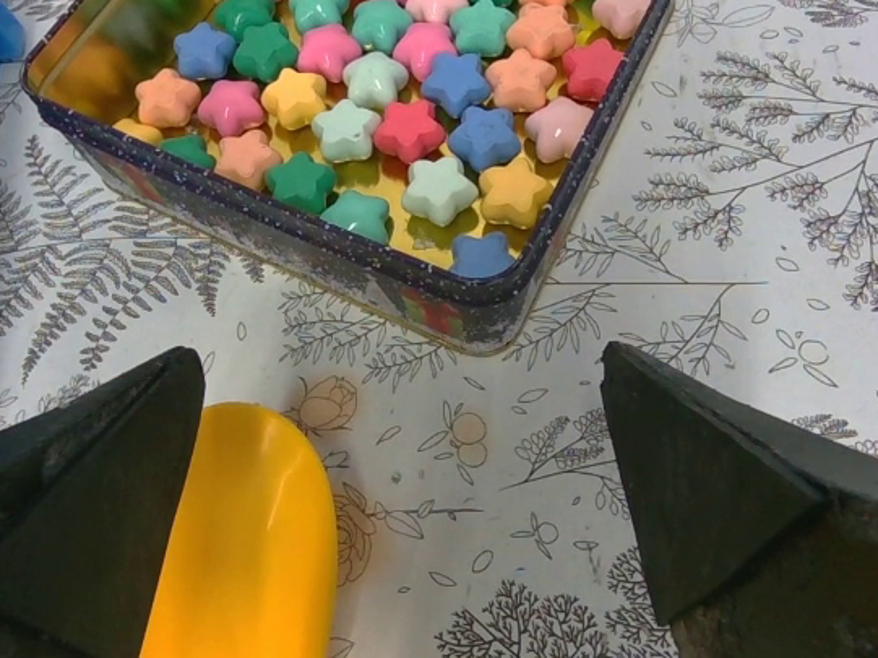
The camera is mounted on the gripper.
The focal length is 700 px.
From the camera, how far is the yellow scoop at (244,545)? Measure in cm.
Somewhere near 16.2cm.

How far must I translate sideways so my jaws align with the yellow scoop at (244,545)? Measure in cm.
It comes to 3.6cm to the left.

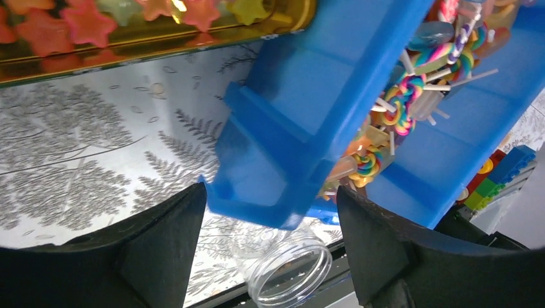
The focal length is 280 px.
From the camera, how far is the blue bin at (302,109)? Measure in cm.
Somewhere near 13.1cm.

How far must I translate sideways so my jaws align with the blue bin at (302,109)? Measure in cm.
It comes to 1.6cm to the right.

